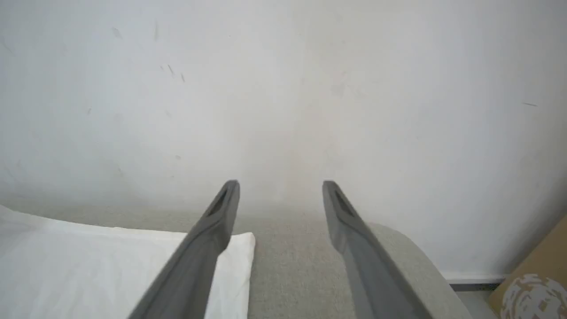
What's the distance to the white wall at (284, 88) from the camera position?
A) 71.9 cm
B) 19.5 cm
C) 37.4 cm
C)
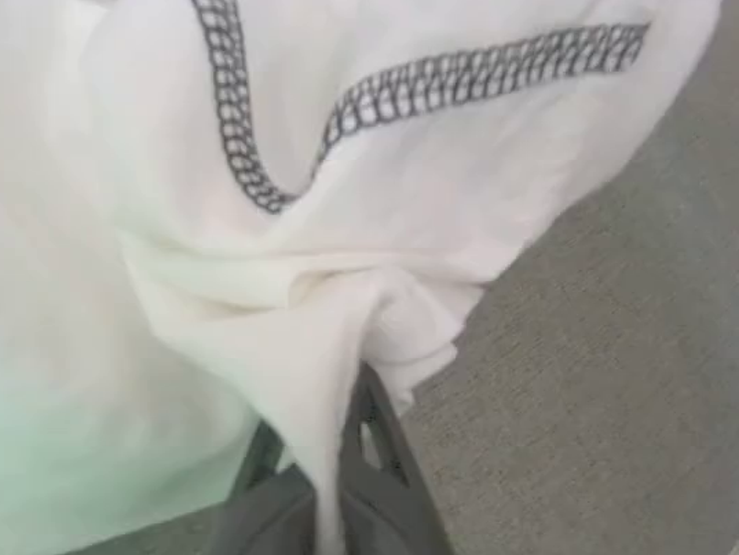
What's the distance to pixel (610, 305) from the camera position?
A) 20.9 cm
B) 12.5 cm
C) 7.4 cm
A)
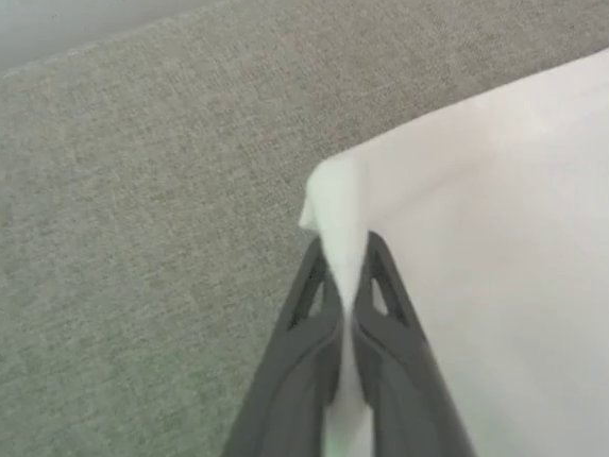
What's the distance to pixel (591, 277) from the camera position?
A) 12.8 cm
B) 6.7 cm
A)
